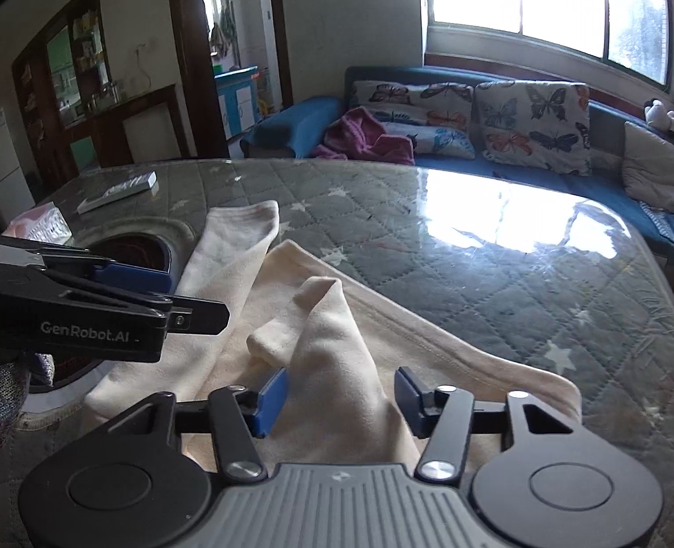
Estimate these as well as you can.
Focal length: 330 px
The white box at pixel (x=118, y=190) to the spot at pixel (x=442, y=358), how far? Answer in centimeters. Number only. 54.6
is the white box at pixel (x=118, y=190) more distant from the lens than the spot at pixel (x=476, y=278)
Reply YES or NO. YES
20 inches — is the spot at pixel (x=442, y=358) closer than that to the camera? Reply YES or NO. YES
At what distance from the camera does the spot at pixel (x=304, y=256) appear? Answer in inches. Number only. 10.6
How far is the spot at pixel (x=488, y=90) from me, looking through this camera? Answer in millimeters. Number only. 1297
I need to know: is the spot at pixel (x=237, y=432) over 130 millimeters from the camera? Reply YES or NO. NO
